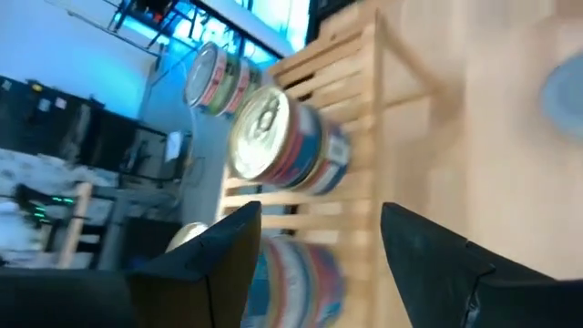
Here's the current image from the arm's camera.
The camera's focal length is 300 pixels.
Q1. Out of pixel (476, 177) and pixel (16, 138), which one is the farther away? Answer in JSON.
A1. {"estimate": "pixel (16, 138)"}

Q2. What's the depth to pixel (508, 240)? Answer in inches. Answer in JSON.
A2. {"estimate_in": 11.9}

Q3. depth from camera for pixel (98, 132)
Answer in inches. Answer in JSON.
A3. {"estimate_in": 123.7}

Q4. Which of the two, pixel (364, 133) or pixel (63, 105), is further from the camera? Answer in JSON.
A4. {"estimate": "pixel (63, 105)"}

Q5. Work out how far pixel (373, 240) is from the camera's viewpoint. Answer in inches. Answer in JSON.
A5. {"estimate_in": 9.2}

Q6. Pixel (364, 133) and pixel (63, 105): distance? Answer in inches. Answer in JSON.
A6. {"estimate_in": 120.0}

